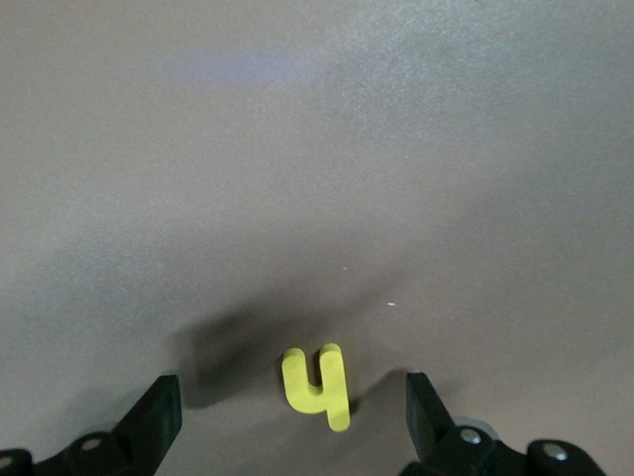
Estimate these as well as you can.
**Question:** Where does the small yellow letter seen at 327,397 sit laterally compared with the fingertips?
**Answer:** 1.4 centimeters right

